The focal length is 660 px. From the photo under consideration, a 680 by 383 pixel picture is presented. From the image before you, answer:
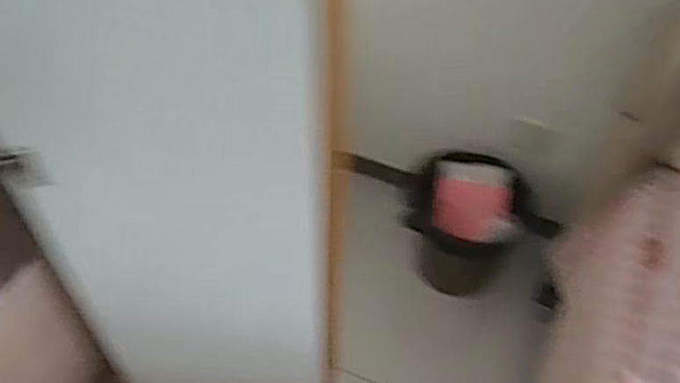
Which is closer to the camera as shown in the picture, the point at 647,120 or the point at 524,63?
the point at 647,120

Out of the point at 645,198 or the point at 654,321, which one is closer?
the point at 654,321

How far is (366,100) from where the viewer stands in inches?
57.49

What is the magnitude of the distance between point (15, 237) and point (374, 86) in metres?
0.800

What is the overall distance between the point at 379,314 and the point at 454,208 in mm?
289

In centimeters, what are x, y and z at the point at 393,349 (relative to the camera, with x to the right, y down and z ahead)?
(11.4, 33.7, 141.8)

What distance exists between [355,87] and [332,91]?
0.051 m

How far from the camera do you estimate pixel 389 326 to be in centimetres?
142.3

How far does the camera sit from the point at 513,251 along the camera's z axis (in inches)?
56.55

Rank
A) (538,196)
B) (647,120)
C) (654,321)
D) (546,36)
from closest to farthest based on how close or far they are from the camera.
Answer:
(654,321)
(647,120)
(546,36)
(538,196)

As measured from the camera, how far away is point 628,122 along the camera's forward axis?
1118mm

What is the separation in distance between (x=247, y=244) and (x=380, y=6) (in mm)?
562

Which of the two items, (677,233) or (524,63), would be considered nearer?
(677,233)

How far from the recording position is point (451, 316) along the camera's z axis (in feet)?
4.698

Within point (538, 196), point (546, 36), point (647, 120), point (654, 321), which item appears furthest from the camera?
point (538, 196)

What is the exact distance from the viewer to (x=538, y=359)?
4.292 feet

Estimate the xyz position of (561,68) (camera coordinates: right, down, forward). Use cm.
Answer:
(40.0, -22.3, 119.5)

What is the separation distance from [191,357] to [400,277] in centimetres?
46.5

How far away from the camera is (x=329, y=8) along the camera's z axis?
1.398m

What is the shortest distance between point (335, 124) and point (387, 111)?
120 millimetres

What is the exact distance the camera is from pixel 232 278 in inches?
50.73

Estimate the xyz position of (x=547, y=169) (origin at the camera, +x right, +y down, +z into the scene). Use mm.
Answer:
(414, -43, 1321)

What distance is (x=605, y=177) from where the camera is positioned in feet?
3.973
